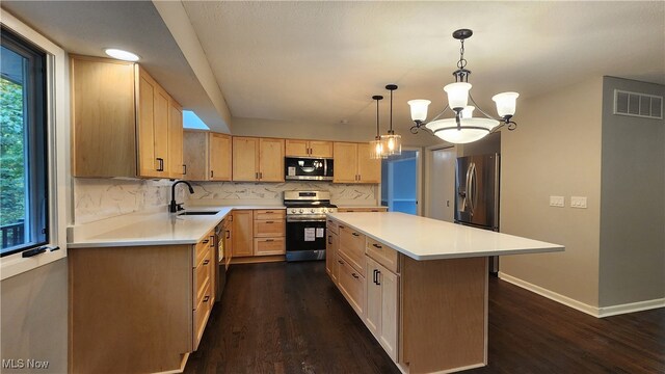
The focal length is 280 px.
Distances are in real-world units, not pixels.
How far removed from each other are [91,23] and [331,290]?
295 centimetres

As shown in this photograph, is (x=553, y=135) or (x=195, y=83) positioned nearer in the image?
(x=195, y=83)

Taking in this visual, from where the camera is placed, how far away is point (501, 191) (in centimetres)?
373

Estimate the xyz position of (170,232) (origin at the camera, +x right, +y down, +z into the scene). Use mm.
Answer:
(-1174, 329, 2057)

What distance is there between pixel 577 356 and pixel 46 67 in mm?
3859

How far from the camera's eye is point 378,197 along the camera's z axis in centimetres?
546

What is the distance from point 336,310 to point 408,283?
1.21m

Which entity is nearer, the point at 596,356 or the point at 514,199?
the point at 596,356

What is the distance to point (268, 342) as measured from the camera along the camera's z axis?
2158 mm

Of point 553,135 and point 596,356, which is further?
point 553,135

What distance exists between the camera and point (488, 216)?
12.7 feet

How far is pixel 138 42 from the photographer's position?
1572 mm

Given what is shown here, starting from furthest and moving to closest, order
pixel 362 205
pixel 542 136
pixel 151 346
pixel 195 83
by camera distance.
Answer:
pixel 362 205
pixel 542 136
pixel 195 83
pixel 151 346

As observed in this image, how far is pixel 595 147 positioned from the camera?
2.73 metres

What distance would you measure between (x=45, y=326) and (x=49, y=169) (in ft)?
2.80

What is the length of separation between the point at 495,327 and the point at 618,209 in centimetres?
174

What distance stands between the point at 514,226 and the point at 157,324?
384cm

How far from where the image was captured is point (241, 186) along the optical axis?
484cm

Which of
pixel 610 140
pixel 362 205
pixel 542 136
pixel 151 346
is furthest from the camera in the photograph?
pixel 362 205

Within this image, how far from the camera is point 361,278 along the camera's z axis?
2.39 m

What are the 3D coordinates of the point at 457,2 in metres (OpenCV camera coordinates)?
(0.72, -1.06, 1.63)

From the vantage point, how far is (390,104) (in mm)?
3668

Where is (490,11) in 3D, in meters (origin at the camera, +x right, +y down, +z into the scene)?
(0.96, -1.06, 1.71)
